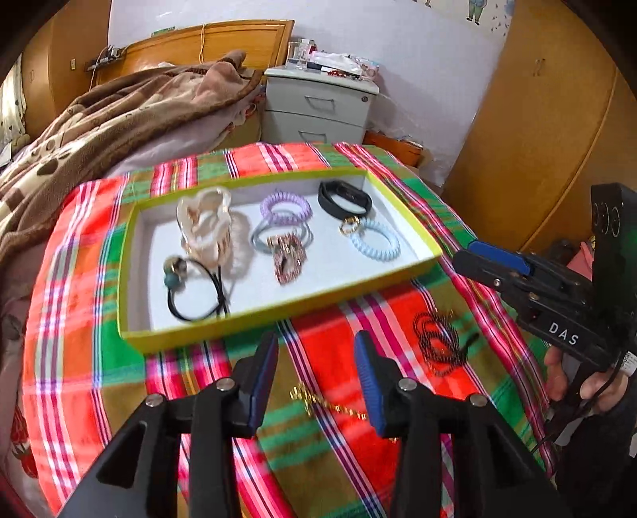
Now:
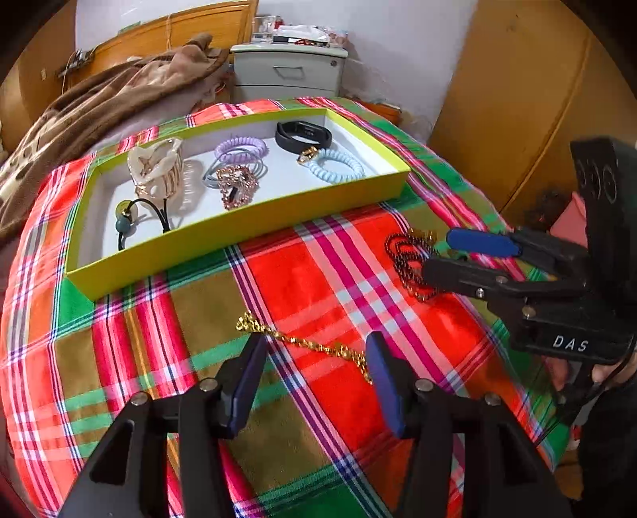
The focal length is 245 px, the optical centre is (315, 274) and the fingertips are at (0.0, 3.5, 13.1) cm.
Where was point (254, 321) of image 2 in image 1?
[306, 392]
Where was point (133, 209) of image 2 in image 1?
[182, 266]
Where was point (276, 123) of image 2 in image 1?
[319, 182]
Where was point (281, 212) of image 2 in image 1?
[330, 293]
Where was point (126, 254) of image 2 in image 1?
[188, 329]
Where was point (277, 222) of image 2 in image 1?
[325, 302]
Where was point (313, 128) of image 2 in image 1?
[354, 191]
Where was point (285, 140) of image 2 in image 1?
[328, 204]
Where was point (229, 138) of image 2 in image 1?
[274, 193]
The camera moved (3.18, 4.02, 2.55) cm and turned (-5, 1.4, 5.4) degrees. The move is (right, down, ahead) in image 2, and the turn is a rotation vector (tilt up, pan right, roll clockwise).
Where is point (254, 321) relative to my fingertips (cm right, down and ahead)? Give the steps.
Same point in image 1: (306, 392)
Lens distortion: small
Without the rotation = (306, 392) rotated by (5, -1.4, -5.4) degrees = (310, 367)
Shift in x = 310 - 254 = 56 px
Pixels from centre = 310 - 315 = -5 px
Depth = (focal length * move right - pixels from centre * move ahead) / shift = (245 * 3.18 - (-5) * 2.55) / 56 = (779.1 - (-12.75)) / 56 = 791.85 / 56 = 14.1 cm
Right of the camera ≈ -3.6 cm
Down from the camera ≈ 2.9 cm
From the fingertips = (right, down, depth) - fingertips = (-3.6, 2.9, 14.1) - (0.0, 3.5, 13.1) = (-3.6, -0.6, 1.0) cm
Would closing now pinch that exact spot? maybe
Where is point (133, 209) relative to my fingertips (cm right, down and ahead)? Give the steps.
Same point in image 1: (182, 266)
Lens distortion: too large to triangulate
Depth ≈ 15.4 cm
Right of the camera ≈ -14.8 cm
Down from the camera ≈ -5.2 cm
From the fingertips = (right, down, depth) - fingertips = (-14.8, -5.2, 15.4) - (0.0, 3.5, 13.1) = (-14.8, -8.7, 2.3) cm
Would closing now pinch that exact spot? no
